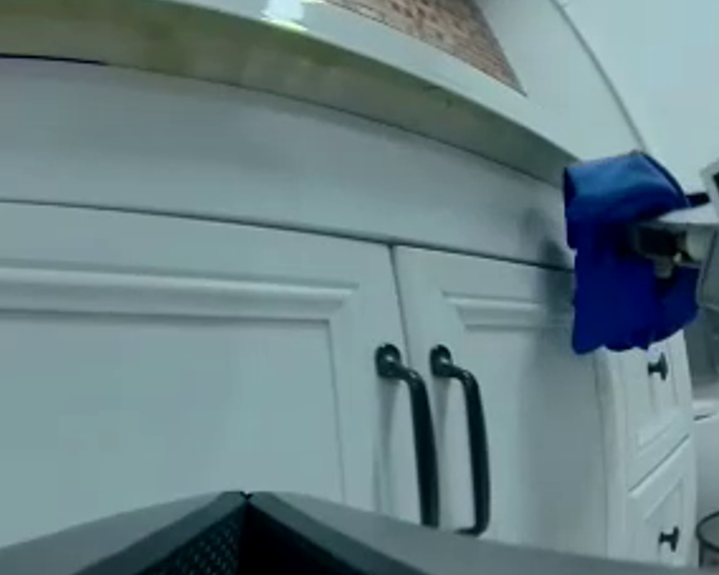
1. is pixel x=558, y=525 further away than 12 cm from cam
Yes.
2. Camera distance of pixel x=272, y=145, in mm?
209 mm.
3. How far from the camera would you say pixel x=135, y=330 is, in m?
0.144 m.
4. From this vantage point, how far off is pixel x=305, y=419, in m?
0.181 m.
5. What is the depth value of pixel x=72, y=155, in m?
0.140 m.
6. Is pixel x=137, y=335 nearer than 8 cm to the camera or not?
No.
